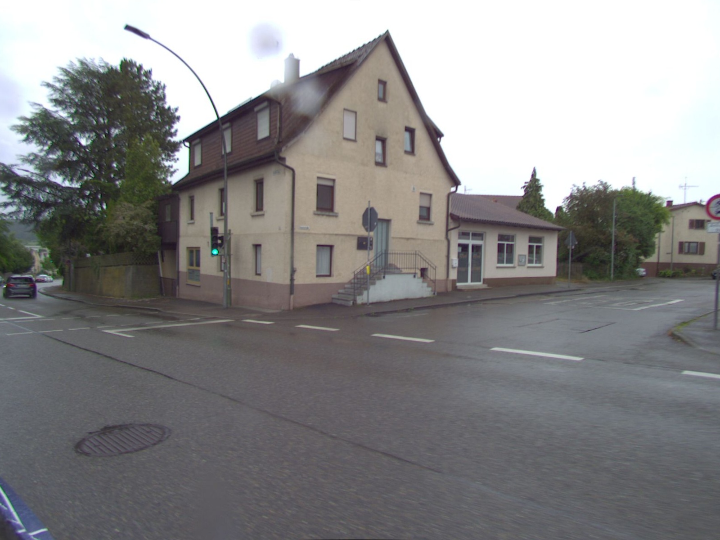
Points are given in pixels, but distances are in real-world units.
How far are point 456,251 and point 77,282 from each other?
107 feet

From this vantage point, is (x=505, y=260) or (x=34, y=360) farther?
(x=505, y=260)

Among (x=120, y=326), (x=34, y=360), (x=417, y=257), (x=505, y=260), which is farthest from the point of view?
(x=505, y=260)

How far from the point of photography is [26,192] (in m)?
33.1

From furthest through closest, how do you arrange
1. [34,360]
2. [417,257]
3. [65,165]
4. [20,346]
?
[65,165]
[417,257]
[20,346]
[34,360]

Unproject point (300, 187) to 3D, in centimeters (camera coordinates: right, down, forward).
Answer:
(-218, -291, 1638)

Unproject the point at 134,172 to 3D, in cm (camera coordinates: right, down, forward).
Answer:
(-1419, -598, 2814)

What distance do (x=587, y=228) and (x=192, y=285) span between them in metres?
27.7

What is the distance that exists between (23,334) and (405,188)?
14.5 metres

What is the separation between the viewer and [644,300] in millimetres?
19723

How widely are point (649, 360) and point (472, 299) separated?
40.4 ft

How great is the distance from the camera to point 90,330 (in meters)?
13.1

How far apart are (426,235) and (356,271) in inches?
175

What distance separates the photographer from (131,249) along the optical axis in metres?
28.2

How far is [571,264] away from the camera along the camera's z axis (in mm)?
30943

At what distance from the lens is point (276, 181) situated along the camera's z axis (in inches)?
649

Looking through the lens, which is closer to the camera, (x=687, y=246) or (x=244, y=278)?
(x=244, y=278)

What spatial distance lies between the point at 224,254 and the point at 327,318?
5.96 meters

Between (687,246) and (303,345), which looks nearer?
(303,345)

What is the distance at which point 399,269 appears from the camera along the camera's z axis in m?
19.6

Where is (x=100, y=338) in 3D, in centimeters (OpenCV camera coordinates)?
(-648, 165, 1117)

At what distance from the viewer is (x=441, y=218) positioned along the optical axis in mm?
21290

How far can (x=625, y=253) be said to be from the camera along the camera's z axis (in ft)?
110
